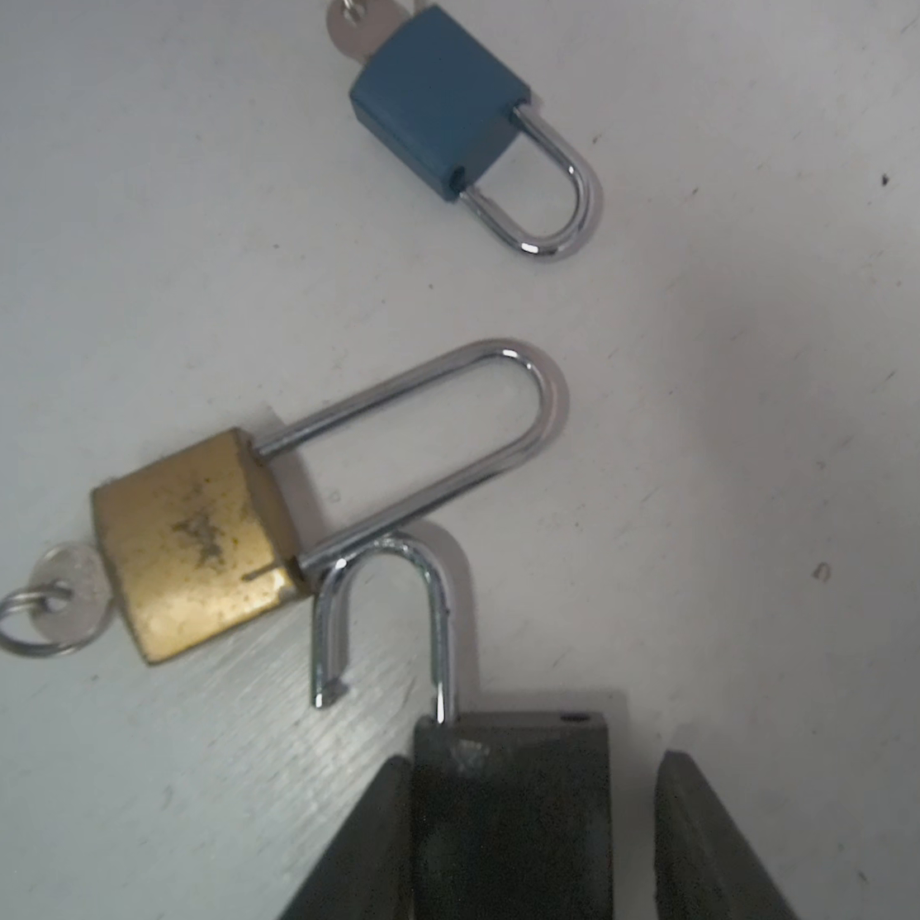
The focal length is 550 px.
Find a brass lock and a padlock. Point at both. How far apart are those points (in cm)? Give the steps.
Brass lock: pixel (195, 533), depth ≈ 8.9 cm
Padlock: pixel (437, 97), depth ≈ 10.2 cm
Difference in the image plane ≈ 8.4 cm
Depth difference = 10.2 - 8.9 = 1.3 cm
Distance = √(difference in the image plane² + depth difference²) = √(8.4² + 1.3²) = 8.5 cm
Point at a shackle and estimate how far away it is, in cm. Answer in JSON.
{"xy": [398, 544], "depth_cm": 9.9}
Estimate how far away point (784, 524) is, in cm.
10.3
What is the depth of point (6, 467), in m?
0.102
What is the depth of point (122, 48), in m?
0.113
